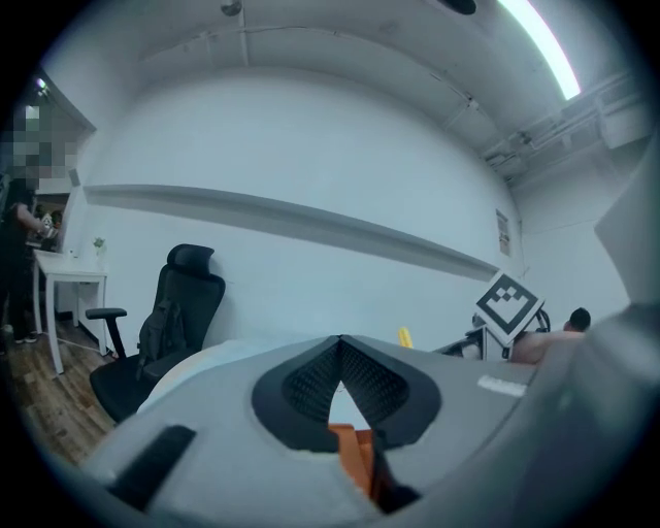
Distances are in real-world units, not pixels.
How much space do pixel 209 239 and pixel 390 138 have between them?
5.068 feet

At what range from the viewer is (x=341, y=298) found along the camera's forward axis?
98.5 centimetres

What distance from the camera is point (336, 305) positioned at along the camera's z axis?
3.192ft

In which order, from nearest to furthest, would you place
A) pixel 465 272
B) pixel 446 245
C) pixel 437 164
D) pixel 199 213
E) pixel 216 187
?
pixel 216 187 < pixel 199 213 < pixel 446 245 < pixel 437 164 < pixel 465 272

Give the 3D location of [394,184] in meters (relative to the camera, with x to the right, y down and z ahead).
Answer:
(0.434, -0.561, 0.997)

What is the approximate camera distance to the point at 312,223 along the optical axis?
98.8 cm

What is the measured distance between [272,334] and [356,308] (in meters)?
0.553

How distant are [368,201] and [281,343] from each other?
37.61 inches

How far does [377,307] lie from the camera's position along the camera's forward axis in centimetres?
104.0

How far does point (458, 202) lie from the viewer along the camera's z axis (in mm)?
1167

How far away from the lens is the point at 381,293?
3.462ft

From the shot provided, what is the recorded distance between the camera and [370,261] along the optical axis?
1.060 metres

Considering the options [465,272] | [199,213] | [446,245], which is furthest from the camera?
[465,272]

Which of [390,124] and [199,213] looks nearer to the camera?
[199,213]

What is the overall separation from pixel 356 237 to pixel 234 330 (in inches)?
38.82

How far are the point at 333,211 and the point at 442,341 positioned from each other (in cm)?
147.0

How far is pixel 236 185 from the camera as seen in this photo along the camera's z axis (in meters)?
0.755

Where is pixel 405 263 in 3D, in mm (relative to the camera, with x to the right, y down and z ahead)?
(555, 6, 1130)

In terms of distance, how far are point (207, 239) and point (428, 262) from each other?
1638mm

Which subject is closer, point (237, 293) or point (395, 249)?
point (237, 293)

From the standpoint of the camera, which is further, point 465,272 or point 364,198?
point 465,272

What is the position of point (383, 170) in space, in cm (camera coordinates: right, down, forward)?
(35.4, -65.8, 98.7)

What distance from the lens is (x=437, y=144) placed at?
3.940ft
